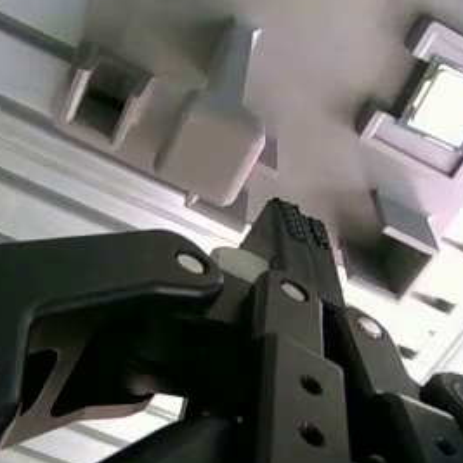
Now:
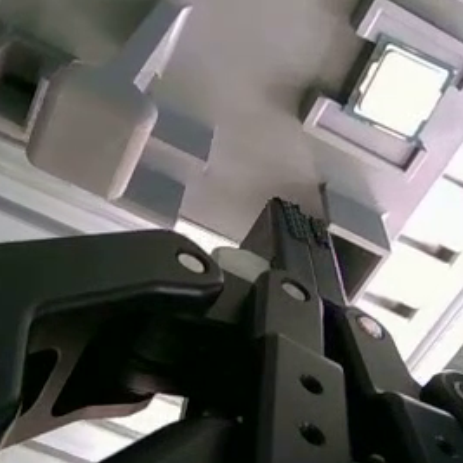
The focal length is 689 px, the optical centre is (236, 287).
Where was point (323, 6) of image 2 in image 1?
[381, 29]
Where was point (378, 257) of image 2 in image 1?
[428, 256]
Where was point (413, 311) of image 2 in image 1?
[451, 306]
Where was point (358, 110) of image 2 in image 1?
[411, 123]
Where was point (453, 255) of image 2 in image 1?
out of view
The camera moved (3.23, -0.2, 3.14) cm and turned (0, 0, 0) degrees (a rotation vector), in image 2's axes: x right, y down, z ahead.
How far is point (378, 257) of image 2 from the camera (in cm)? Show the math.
Match in image 1: (428, 256)
Lens distortion: small
Corrected for the turn = (428, 256) rotated by (0, 0, 0) degrees = (428, 256)
Parallax in x = 428 - 378 = 50 px
Pixels from centre = 428 - 236 = 192 px
Depth = (focal length × move right - pixels from centre × move ahead) / parallax = (689 × 3.23 - 192 × 3.14) / 50 = (2225.47 - 602.88) / 50 = 1622.59 / 50 = 32.5 cm
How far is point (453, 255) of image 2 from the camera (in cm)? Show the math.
Match in image 1: out of view, so can't triangulate
Depth ≈ 36.8 cm
